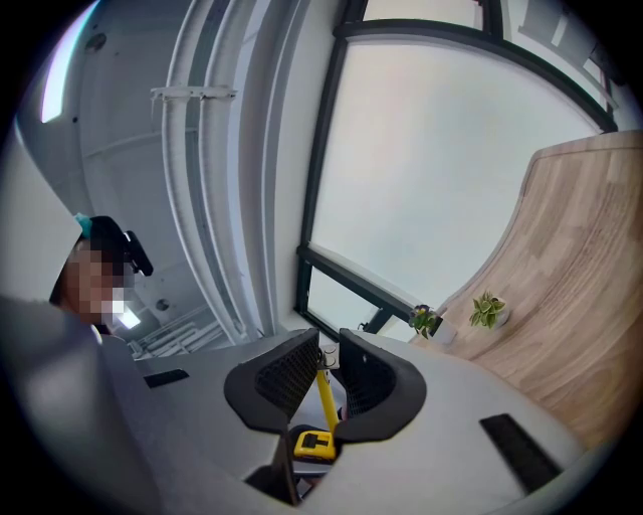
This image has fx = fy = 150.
Q1. Find out if the spot at (272, 228) is farther than 2000mm from the camera
Answer yes or no.
A1. No.

Q2. Estimate how far the spot at (293, 223) lies from the spot at (384, 248) in the physical scene. Roughly is fine. Tell me briefly.
A2. About 682mm.

Q3. If I'm looking through this camera, how far away is the spot at (384, 248)? Roughly is fine. Tell me briefly.
A3. About 967mm from the camera.

Q4. Estimate depth: the spot at (298, 299). Roughly is fine. Tell me briefly.
A4. Estimated at 1743mm.

Q5. Is distance camera to the spot at (293, 223) smaller than 500mm? Answer yes or no.
A5. No.

Q6. how far away is the spot at (395, 154) from the camera in this shot
Roughly is fine. Tell me briefly.
A6. Around 691mm.

